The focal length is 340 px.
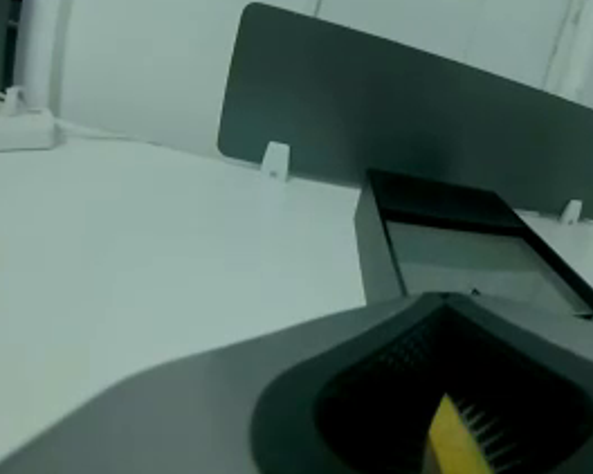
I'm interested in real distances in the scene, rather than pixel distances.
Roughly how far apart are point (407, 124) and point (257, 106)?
234mm

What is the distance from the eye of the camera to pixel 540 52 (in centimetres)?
50.0

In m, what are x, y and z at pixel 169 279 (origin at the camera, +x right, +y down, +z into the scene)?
(-0.117, 0.041, 0.342)

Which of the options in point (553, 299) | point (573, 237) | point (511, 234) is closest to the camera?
point (553, 299)

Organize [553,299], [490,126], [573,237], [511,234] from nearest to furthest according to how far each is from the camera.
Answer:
[553,299] < [511,234] < [490,126] < [573,237]

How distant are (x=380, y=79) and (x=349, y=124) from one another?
3.38 inches

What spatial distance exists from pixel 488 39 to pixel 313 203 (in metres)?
0.465

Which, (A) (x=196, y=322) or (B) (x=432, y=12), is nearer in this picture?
(A) (x=196, y=322)

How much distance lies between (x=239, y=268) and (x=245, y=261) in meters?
0.012

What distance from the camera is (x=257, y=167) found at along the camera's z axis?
0.568 metres

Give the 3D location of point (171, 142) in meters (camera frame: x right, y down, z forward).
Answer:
(-0.242, -0.164, 0.663)

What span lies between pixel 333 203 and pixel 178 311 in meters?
0.281

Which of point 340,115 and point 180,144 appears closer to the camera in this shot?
point 340,115

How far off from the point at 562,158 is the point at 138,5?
85.2cm

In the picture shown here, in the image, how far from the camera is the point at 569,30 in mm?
433

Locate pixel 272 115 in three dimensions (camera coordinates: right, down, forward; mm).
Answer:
(-42, -177, 508)

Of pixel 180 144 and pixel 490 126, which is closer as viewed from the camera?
pixel 490 126

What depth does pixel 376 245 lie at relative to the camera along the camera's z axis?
323mm

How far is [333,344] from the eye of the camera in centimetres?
8.2

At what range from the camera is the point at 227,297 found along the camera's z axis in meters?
0.336

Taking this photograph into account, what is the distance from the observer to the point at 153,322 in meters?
0.298

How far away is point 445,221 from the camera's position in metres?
0.361

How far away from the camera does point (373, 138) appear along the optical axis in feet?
1.681
